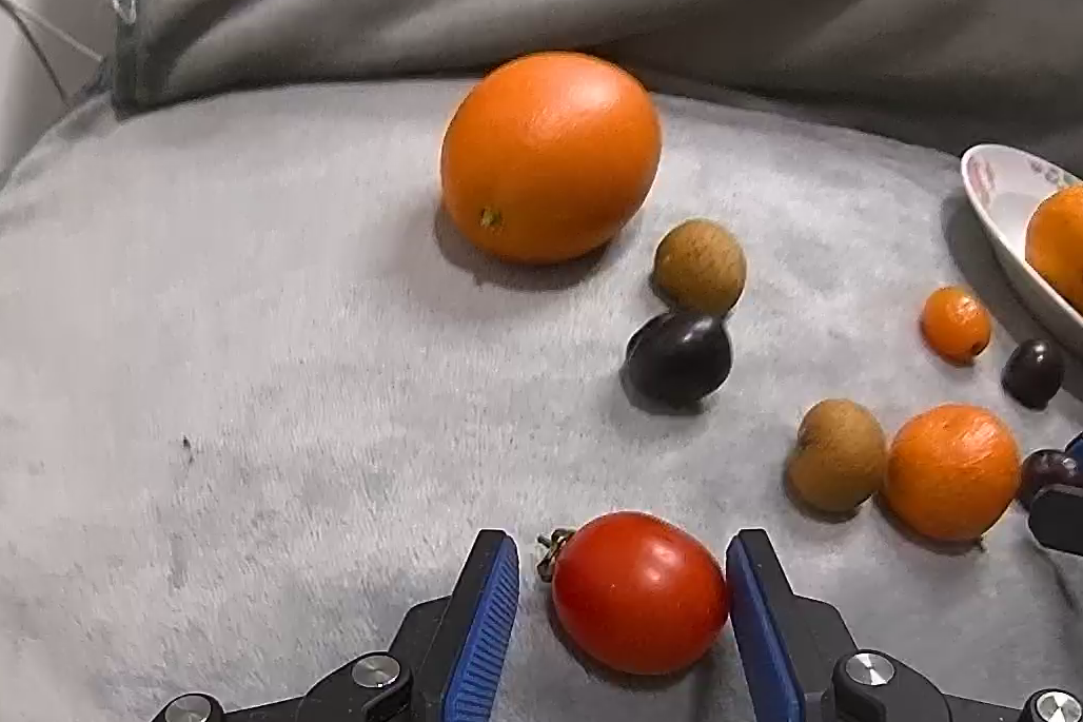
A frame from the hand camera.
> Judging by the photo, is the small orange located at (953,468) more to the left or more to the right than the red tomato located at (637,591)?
right
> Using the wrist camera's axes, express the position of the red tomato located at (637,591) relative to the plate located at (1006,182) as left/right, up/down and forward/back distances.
left by 0.203 meters, down by 0.143 meters, back by 0.184 meters
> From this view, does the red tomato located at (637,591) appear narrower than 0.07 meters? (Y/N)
Y
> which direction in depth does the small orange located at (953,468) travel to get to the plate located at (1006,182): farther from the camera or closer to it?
farther
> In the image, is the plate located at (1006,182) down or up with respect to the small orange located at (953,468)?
up
